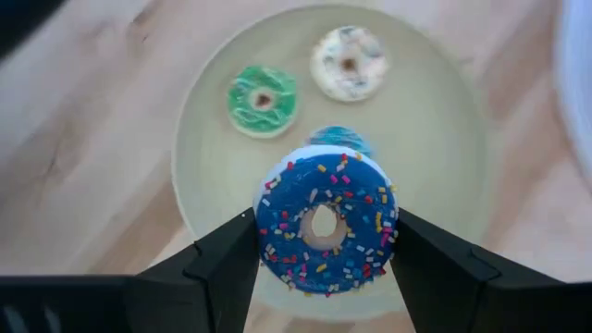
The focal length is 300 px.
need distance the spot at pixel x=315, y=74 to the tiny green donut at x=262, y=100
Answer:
approx. 39 millimetres
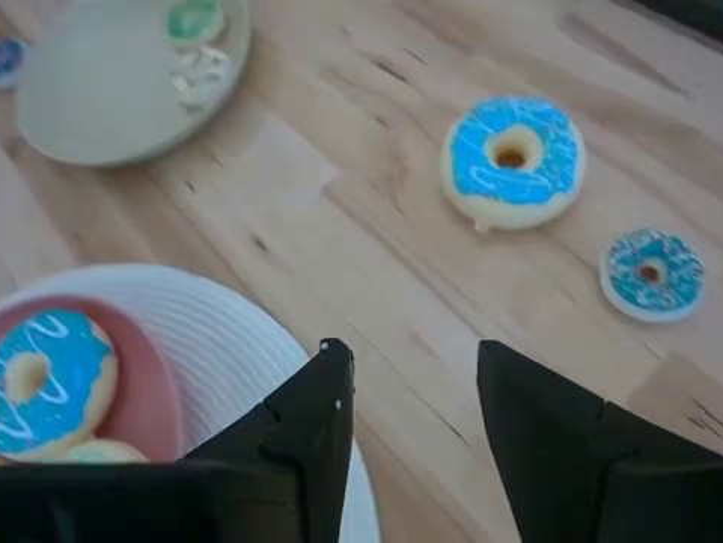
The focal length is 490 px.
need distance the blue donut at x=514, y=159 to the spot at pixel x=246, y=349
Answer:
approx. 195 millimetres
